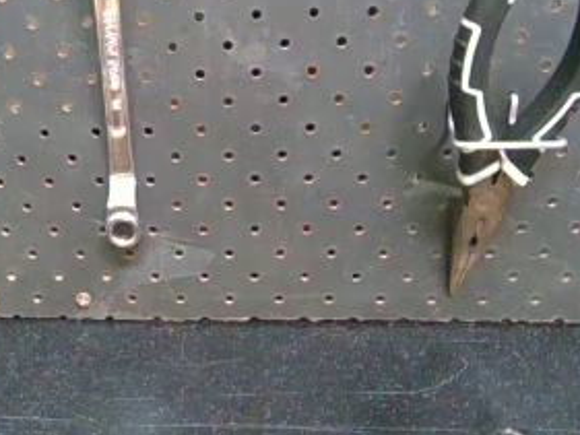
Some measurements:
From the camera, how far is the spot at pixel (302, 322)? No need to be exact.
I'd say 37 centimeters.

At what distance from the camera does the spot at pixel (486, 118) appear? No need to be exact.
Close to 31 centimeters.

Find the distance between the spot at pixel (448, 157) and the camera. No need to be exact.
It's about 34 centimeters away.

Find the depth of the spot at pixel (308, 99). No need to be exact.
33 centimeters from the camera.

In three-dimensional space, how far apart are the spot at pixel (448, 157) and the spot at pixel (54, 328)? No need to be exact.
I'd say 22 centimeters.

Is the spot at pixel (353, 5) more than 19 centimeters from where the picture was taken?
Yes.

